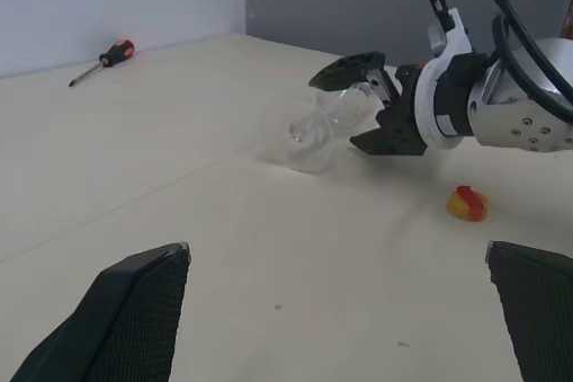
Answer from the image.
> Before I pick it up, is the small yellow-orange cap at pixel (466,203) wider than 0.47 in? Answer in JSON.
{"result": true}
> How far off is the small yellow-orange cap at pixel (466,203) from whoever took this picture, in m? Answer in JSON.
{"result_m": 0.333}
